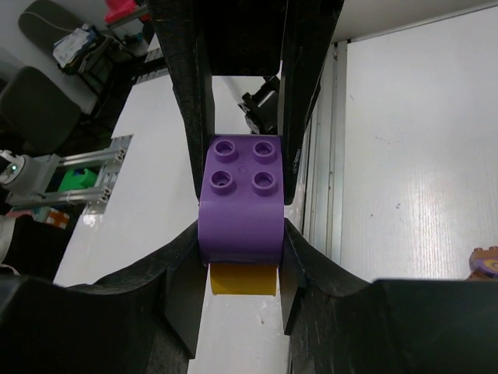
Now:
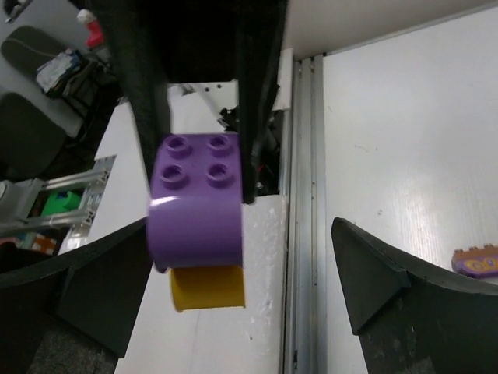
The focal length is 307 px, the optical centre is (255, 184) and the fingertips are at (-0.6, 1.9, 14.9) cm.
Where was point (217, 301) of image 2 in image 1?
[249, 290]
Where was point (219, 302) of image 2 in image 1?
[251, 291]
